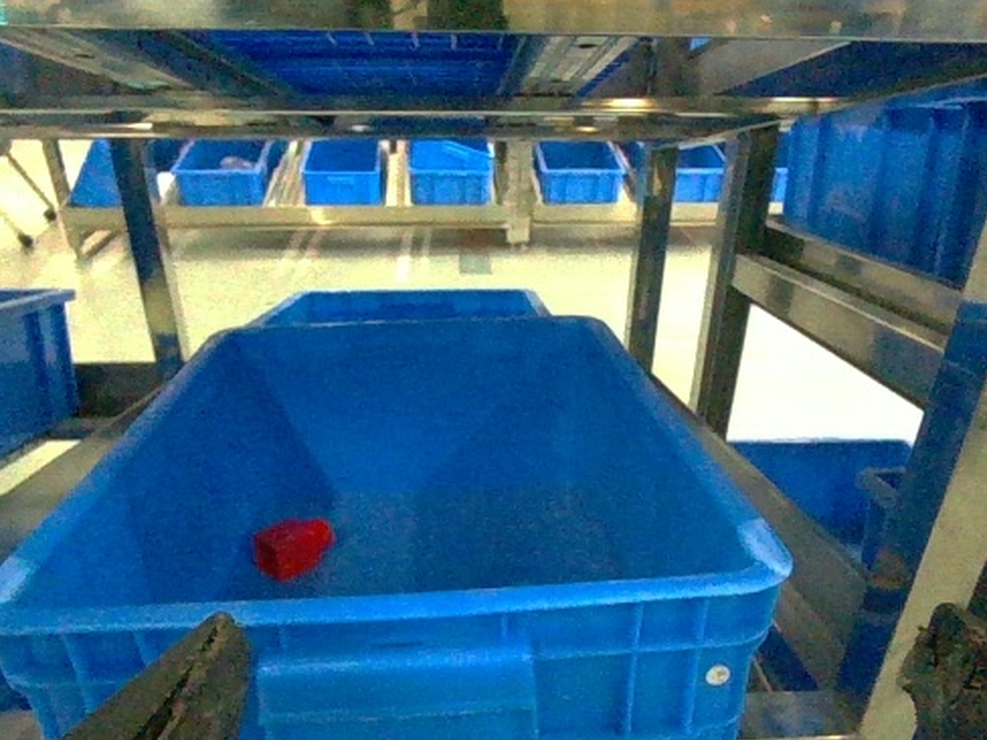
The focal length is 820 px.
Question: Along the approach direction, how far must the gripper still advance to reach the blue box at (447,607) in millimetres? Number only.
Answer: 161

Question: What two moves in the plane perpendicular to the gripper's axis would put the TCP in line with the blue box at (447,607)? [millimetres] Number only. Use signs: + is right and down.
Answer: (-29, 123)

